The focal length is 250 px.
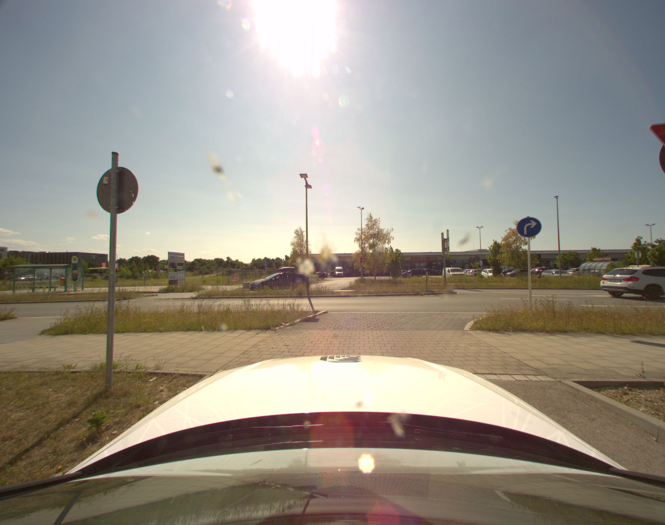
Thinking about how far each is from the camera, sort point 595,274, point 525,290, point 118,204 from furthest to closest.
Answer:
1. point 525,290
2. point 595,274
3. point 118,204

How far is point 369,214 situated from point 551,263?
74.9 m

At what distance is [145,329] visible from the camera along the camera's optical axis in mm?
6749

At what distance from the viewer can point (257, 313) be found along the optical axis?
8739mm

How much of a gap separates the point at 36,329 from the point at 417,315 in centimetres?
1171

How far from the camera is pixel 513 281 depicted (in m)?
24.3

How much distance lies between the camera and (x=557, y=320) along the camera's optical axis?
667cm

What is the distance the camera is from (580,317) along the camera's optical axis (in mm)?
7371

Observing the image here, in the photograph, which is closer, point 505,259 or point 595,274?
point 595,274

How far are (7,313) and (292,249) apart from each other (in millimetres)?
22878

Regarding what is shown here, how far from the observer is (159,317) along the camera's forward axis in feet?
25.2

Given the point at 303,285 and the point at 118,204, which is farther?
the point at 303,285

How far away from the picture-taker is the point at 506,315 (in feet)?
20.6

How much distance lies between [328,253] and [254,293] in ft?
181

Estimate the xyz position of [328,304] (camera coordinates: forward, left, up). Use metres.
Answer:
(10.97, 0.37, -1.91)

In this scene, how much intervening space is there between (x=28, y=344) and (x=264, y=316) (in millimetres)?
5023

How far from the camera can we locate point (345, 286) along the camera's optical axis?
22637 mm

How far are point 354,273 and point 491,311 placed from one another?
6737cm

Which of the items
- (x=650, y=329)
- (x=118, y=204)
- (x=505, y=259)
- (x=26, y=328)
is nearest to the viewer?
(x=118, y=204)

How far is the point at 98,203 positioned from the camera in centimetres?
311

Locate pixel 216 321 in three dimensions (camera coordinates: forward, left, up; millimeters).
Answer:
(7026, 3417, -1688)

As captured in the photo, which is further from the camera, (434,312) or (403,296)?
(403,296)

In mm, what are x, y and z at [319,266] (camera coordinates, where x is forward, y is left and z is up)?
(74189, 5144, -1749)
